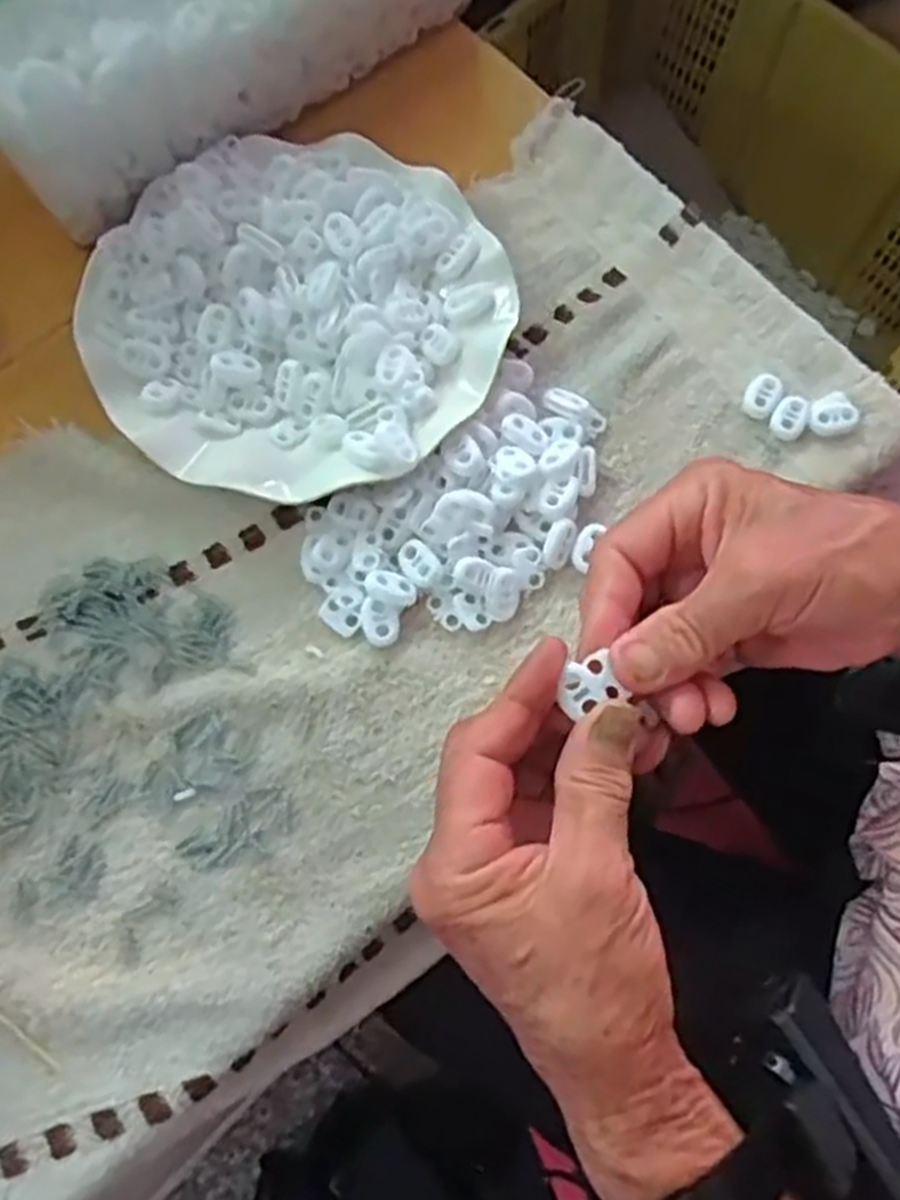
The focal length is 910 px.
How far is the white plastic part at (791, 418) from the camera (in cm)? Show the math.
Opposite edges: (789, 395), (788, 442)
Physical size ~ 2.2 cm
Size in the image = sqrt((789 - 788)**2 + (442 - 395)**2) = 47 px
Depth = focal length * physical size / size in the image = 910 * 2.2 / 47 = 42.6 cm
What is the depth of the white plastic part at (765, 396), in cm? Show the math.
Opposite edges: (775, 375), (748, 416)
Physical size ~ 2.3 cm
Size in the image = sqrt((775 - 748)**2 + (416 - 375)**2) = 49 px
Depth = focal length * physical size / size in the image = 910 * 2.3 / 49 = 42.7 cm
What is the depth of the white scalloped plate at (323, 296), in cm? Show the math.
Opposite edges: (74, 316), (519, 316)
Physical size ~ 19.9 cm
Size in the image = 519 - 74 = 445 px
Depth = focal length * physical size / size in the image = 910 * 19.9 / 445 = 40.7 cm
